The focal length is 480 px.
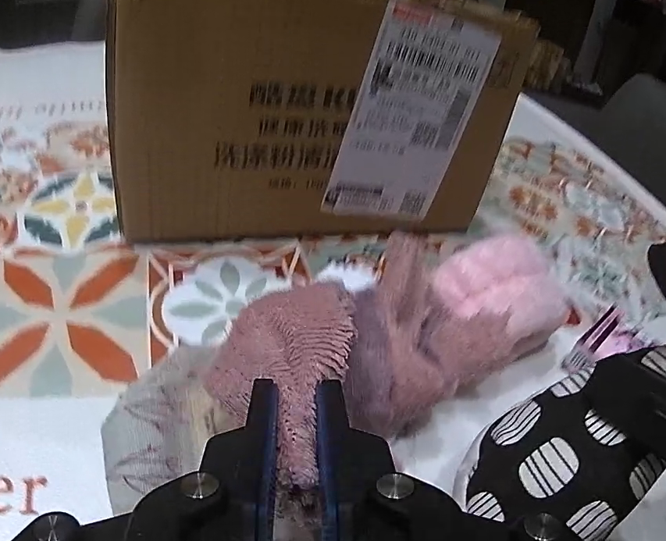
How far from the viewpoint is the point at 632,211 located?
45.1 centimetres

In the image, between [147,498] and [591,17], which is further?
[591,17]

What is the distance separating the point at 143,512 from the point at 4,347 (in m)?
0.169

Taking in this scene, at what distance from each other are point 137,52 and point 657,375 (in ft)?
0.759

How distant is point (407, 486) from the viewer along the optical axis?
3.15 inches

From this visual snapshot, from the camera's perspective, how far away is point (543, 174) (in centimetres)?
46.0

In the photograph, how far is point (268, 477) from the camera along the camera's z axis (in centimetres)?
8.8

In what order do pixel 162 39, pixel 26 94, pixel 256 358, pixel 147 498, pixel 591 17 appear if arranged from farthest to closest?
pixel 591 17, pixel 26 94, pixel 162 39, pixel 256 358, pixel 147 498

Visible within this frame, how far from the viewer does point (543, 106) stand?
2269 millimetres

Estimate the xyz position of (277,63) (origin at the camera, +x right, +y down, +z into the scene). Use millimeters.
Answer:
(-25, -99, 213)

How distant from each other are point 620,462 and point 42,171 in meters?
0.377

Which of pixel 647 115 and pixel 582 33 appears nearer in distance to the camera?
pixel 647 115

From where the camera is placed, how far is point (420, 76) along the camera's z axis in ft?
0.787

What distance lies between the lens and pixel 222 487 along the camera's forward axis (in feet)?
0.260

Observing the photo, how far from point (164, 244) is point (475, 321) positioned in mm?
177

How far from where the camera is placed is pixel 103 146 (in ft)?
1.131

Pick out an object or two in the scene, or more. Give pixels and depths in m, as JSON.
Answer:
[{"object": "grey printed cloth", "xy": [154, 429], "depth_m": 0.145}, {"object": "dusty-pink cloth", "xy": [294, 351], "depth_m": 0.140}]

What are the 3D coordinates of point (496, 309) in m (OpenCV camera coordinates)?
(0.074, 0.017, 0.208)
